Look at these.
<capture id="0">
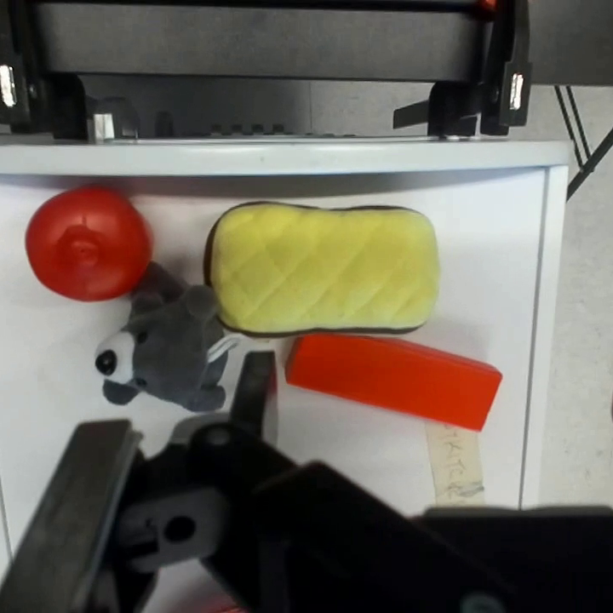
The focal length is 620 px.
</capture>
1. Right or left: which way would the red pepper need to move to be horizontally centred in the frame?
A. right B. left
A
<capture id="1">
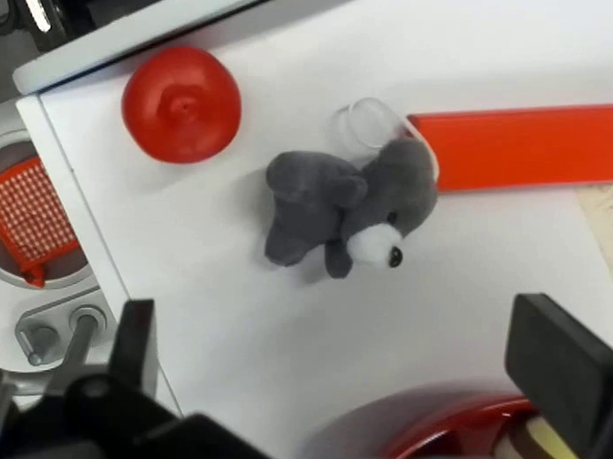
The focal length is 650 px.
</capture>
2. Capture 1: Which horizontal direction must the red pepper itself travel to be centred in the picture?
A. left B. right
B
